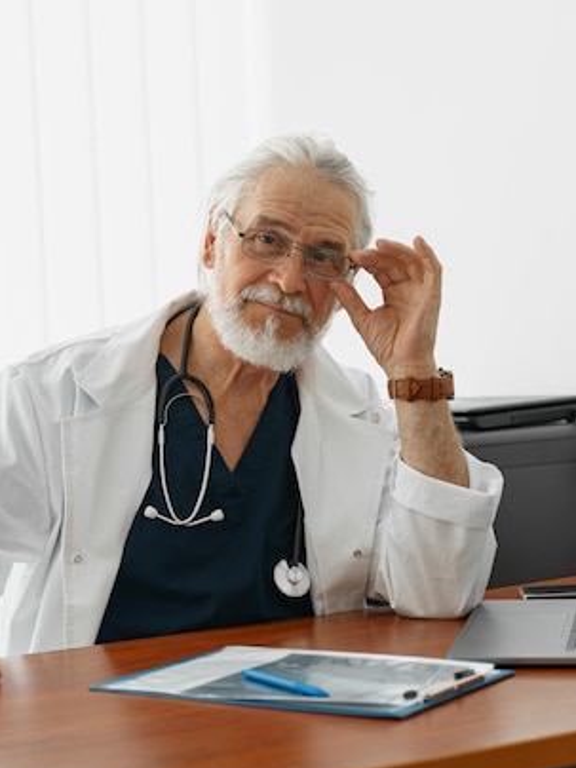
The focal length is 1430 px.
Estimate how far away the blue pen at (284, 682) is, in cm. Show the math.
Edge pixels: (241, 672), (327, 696)
Real size across the line of sight ≈ 8.3 cm
Apparent size = √((327 - 241)² + (696 - 672)²) = 89 px
Distance = focal length × real size / apparent size = 1430 × 8.3 / 89 = 133.4 cm
